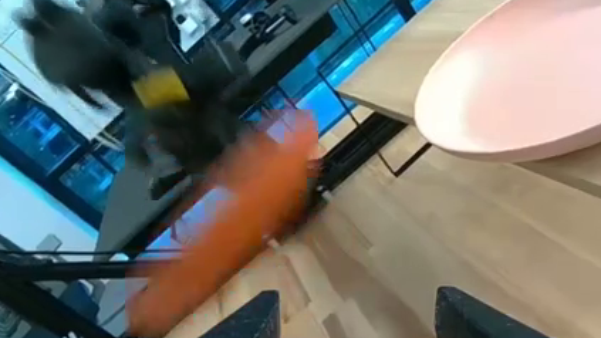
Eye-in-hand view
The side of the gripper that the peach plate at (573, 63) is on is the right.
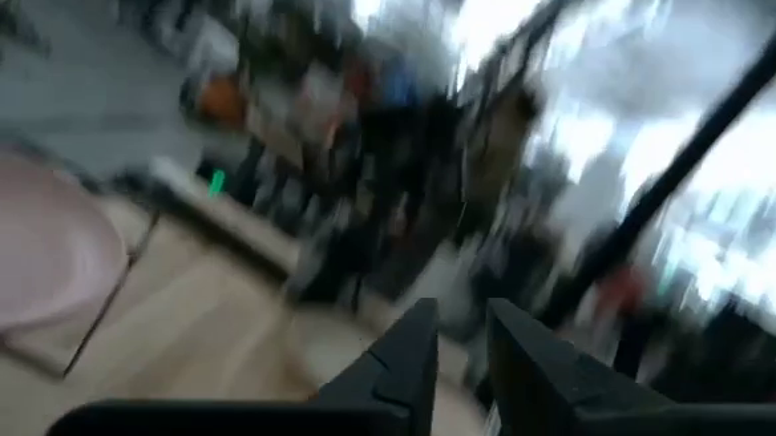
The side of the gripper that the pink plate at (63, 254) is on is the left.
